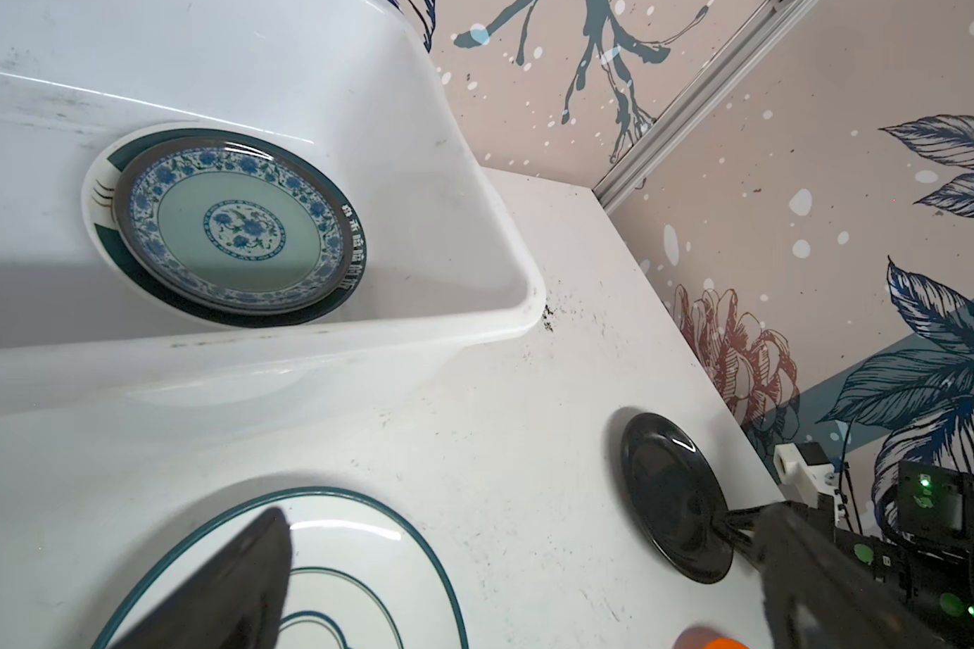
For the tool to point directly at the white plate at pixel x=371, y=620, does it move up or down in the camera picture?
The answer is down.
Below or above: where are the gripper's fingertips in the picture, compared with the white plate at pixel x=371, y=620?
The gripper's fingertips appear above the white plate at pixel x=371, y=620 in the picture.
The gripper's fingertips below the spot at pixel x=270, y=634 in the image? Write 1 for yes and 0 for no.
0.
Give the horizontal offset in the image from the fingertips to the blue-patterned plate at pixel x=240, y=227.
Close to 20.3 cm left.
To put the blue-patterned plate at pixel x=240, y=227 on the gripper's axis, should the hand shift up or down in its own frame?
Go down.
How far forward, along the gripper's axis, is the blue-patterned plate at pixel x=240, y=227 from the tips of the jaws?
Close to 26.2 cm.
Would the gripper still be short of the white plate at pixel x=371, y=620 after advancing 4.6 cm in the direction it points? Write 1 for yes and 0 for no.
1
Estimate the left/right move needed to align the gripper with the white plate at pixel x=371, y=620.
8.2 cm left, approximately.
